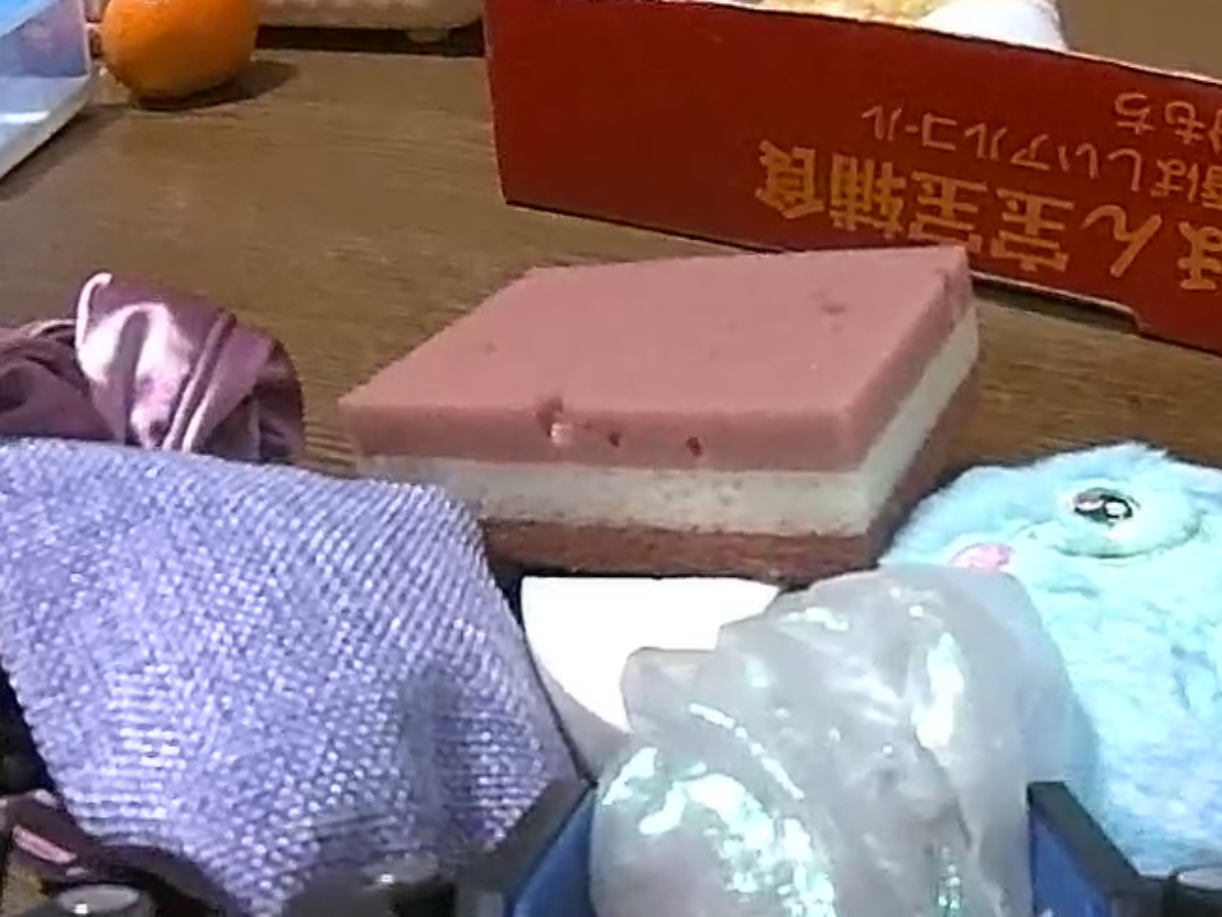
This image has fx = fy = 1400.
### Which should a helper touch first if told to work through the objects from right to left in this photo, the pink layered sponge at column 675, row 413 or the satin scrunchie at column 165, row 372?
The pink layered sponge

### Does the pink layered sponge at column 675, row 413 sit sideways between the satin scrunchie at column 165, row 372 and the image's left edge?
No

